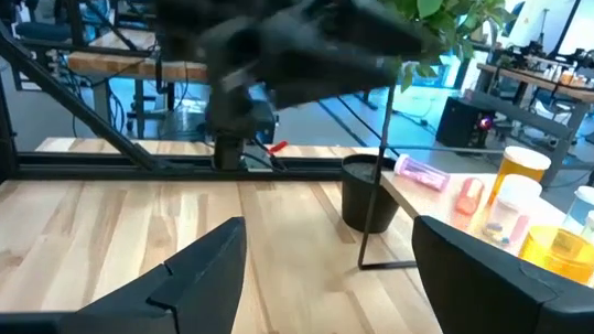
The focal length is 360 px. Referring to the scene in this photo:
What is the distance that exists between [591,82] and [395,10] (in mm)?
3562

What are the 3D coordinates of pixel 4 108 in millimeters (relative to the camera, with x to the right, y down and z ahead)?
(-448, -89, 553)

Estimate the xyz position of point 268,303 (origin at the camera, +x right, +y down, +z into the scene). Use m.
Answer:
(-0.034, 0.163, 0.423)

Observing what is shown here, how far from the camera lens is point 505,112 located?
3.275m

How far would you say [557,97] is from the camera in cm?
311.8

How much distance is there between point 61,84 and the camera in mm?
556

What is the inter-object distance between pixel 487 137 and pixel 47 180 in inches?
149.08

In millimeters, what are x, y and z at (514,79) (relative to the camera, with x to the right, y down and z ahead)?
(2145, -860, 3479)

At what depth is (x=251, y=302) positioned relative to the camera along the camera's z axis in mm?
420

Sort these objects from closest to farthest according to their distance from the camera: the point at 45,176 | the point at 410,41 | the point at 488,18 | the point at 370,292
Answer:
the point at 410,41
the point at 488,18
the point at 370,292
the point at 45,176

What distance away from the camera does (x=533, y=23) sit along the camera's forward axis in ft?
12.011

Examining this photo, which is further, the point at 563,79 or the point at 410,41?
the point at 563,79

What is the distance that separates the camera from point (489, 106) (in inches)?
132.35

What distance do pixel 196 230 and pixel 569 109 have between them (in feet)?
12.146

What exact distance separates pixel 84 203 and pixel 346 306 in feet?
1.402

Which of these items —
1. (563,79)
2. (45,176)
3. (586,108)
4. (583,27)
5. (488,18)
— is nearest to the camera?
(488,18)

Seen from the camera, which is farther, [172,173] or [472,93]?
[472,93]

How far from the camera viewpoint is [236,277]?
0.295 ft

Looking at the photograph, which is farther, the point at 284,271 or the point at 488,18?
the point at 284,271

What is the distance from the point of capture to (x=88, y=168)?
0.626m

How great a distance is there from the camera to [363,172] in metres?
0.595

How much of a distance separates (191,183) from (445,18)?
487 millimetres

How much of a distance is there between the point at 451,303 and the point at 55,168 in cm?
69.4
